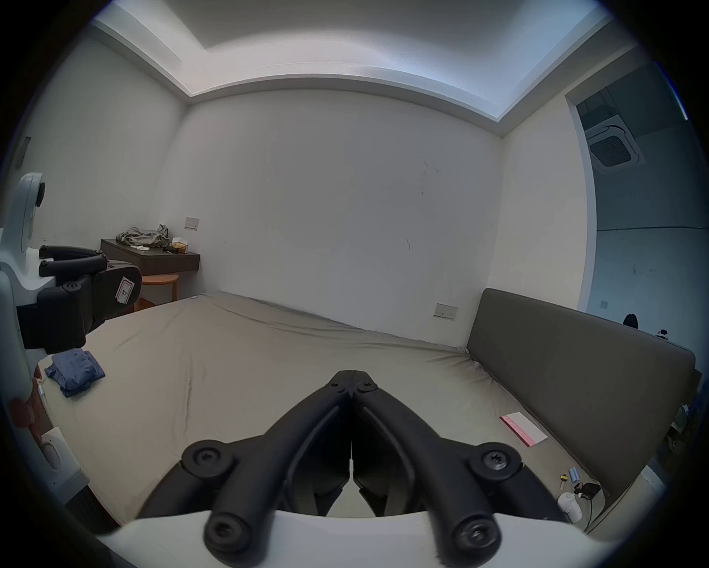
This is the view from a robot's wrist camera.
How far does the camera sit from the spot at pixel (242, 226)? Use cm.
141.6 cm
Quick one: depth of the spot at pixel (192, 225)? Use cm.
142.1 cm
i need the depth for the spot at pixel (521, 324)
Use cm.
89.0 cm
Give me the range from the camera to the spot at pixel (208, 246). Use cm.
144.1 cm
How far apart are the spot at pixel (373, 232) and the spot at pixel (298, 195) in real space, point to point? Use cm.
59.9 cm
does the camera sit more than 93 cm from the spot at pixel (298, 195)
yes
